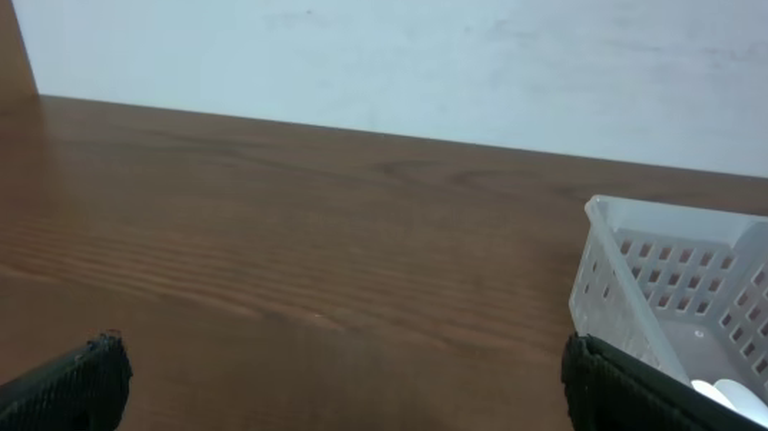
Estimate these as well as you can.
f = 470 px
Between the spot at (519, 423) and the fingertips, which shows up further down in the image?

The spot at (519, 423) is further down in the image.

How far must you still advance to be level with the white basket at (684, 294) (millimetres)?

204 mm along the approach axis.

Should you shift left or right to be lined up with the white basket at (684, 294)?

Going by the photo, right.

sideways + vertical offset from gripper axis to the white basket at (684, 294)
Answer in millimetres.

It's 252 mm right and 142 mm down in the gripper's frame.

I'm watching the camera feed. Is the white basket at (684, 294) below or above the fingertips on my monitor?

In the 2D image, the white basket at (684, 294) is above the fingertips.

